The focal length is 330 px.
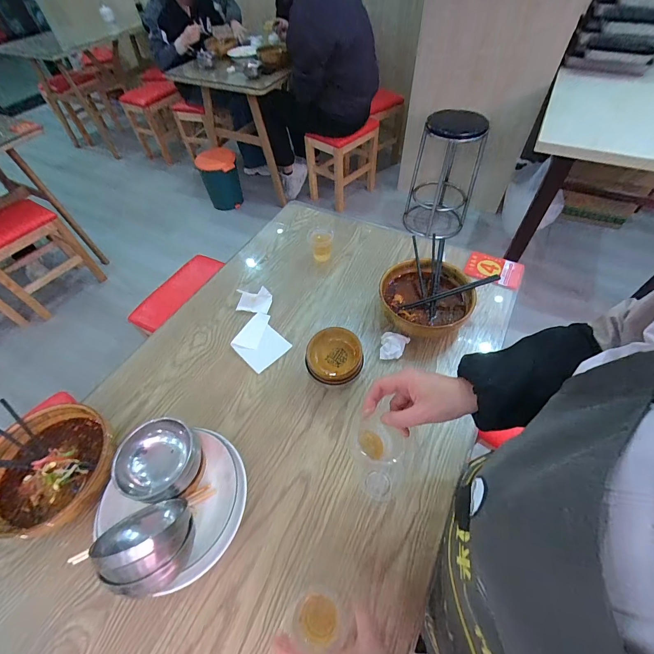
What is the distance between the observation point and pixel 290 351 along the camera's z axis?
2.302 feet

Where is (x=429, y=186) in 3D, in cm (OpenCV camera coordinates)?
(63.3, -86.9, 201.2)

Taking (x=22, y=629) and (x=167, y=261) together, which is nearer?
(x=22, y=629)

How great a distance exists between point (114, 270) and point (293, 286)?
5.421 ft

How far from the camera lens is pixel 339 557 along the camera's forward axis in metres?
0.48

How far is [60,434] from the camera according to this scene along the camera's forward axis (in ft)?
1.88

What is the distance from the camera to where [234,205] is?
2235 mm

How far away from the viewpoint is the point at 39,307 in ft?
5.50

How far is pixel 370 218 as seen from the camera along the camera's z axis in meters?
2.36

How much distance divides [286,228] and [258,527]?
739 mm

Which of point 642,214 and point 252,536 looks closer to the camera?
point 252,536

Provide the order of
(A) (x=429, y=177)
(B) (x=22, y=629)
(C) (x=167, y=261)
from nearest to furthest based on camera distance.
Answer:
(B) (x=22, y=629) < (C) (x=167, y=261) < (A) (x=429, y=177)

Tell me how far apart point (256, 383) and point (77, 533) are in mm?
360

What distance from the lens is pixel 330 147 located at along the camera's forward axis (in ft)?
6.38

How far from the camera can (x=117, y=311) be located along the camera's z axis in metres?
1.69

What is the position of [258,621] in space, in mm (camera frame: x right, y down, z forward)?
(-92, 399, 442)

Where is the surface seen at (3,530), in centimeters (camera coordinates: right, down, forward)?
(-48.1, 30.2, 48.4)

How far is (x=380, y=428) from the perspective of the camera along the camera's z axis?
17.36 inches

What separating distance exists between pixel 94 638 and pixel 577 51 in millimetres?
2608

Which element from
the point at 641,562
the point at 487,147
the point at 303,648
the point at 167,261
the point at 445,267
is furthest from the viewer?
the point at 167,261

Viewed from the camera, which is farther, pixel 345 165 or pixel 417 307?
pixel 345 165

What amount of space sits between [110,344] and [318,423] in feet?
4.75

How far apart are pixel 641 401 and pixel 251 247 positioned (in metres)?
0.85
